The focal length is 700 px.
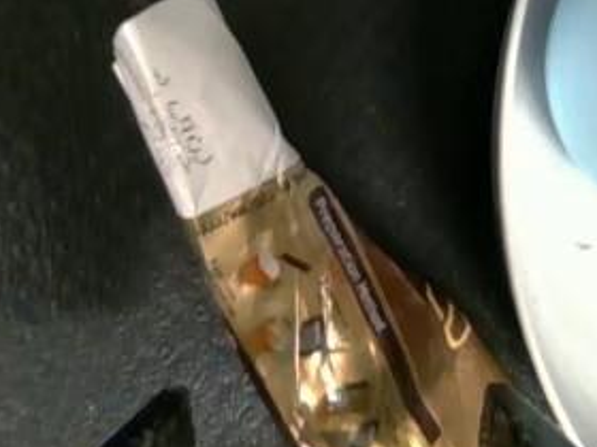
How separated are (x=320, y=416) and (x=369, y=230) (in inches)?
1.41

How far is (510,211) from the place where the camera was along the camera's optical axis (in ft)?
0.389

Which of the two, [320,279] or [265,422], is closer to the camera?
[320,279]

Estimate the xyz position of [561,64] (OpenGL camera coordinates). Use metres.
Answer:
(0.043, 0.026, -0.109)

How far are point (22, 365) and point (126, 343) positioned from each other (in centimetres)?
1.7

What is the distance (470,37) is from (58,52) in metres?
0.074

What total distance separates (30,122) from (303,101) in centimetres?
4.7

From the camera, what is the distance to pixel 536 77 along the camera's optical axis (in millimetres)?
118

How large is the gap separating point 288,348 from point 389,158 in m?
0.041

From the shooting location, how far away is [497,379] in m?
0.123

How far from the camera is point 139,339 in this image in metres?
0.126

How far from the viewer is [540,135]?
0.399 feet

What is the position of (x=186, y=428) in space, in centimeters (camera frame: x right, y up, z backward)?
(-1.5, -2.7, -9.4)

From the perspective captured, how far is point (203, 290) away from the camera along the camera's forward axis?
0.417 ft

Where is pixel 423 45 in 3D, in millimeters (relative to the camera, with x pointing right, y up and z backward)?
(24, 34, -128)

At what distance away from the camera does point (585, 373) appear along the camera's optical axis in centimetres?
13.5

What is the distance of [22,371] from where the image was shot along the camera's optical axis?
4.86 inches

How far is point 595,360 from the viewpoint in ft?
0.446

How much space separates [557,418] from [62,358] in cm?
9.2
